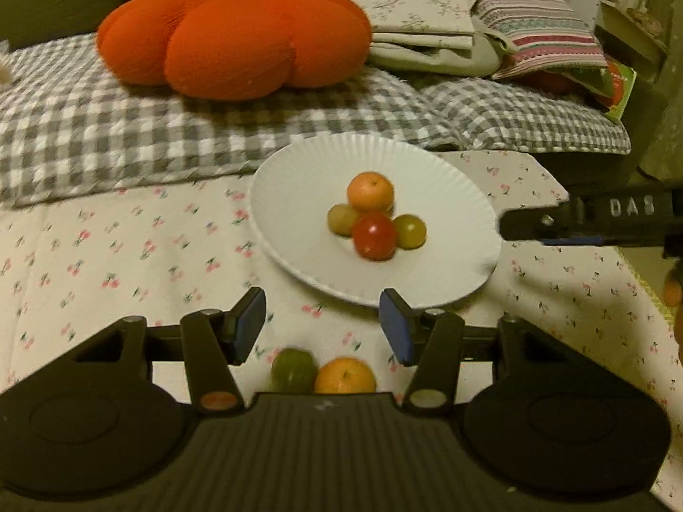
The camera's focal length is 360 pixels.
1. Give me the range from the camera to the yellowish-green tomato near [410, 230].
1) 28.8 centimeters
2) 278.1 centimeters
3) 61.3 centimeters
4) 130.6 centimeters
1) 28.8 centimeters
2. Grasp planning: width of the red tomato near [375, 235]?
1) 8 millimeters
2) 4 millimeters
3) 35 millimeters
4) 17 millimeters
3) 35 millimeters
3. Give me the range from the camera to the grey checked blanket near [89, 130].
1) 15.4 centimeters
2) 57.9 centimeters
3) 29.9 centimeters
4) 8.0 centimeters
3) 29.9 centimeters
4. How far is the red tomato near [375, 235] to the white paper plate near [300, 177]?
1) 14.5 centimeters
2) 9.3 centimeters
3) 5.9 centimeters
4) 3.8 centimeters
2) 9.3 centimeters
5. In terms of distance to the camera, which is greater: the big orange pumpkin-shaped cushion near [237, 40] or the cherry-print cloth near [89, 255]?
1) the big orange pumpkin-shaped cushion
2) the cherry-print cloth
1) the big orange pumpkin-shaped cushion
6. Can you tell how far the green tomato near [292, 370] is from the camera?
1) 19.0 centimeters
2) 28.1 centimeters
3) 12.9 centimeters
1) 19.0 centimeters
